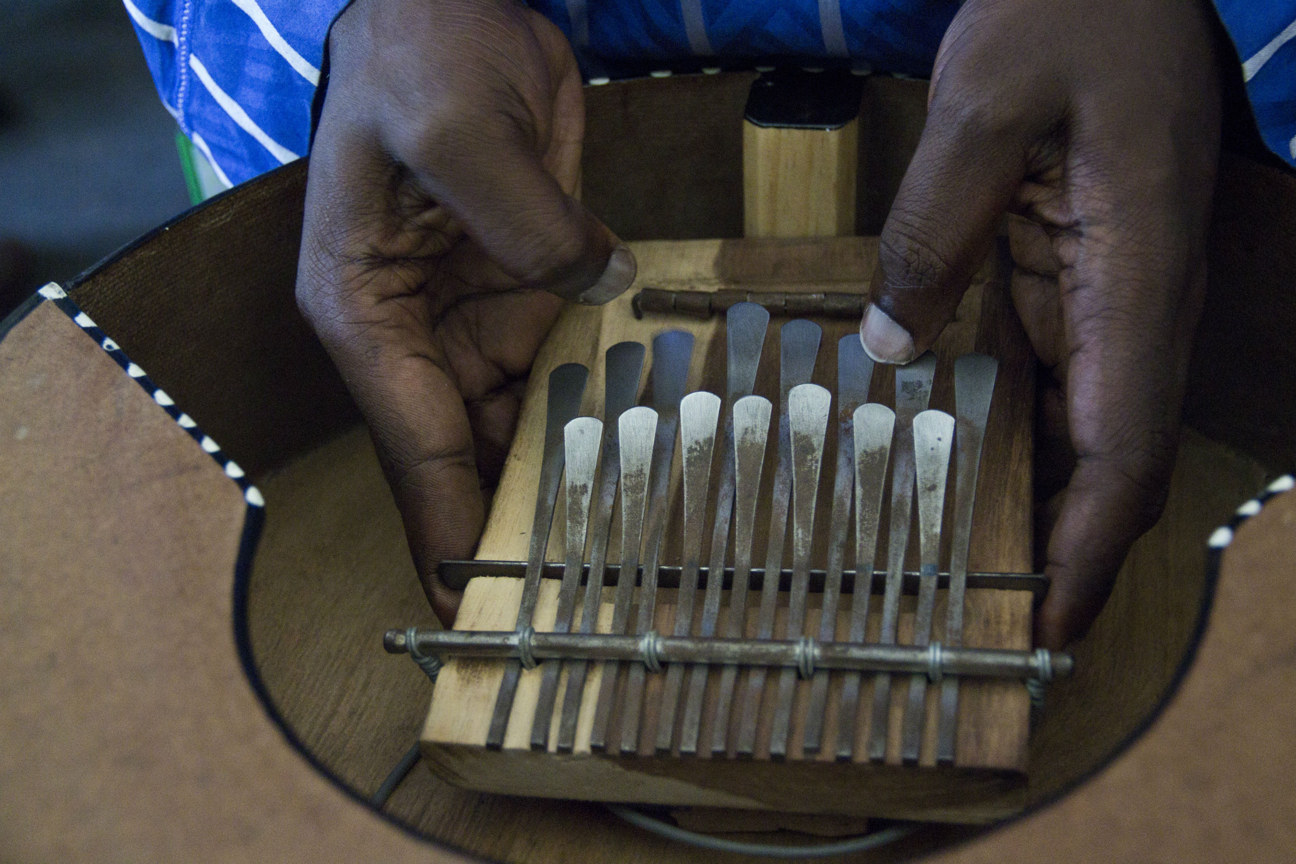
**Question:** What depth would a depth sensor at the camera report for the spot at pixel (300, 527)? Answer in m. Digits only.
**Answer:** 0.555

**Question:** What's the distance from my viewpoint to the wooden soundboard at (800, 771)? Answer in m. Digits only.
**Answer:** 0.402

**Question:** the depth at the small wooden block at (798, 180)? Answer in m. Digits only.
**Answer:** 0.557

